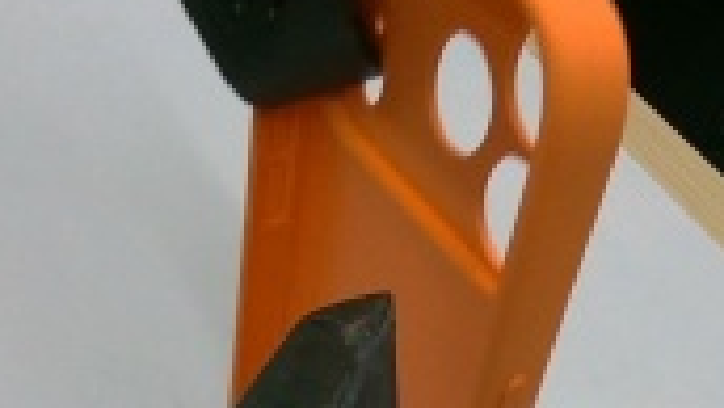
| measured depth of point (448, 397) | 146 millimeters. |
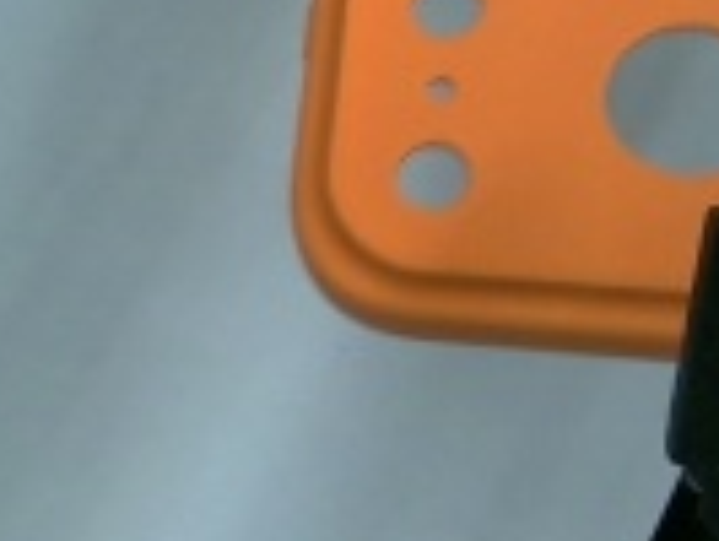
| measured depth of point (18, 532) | 230 millimeters. |
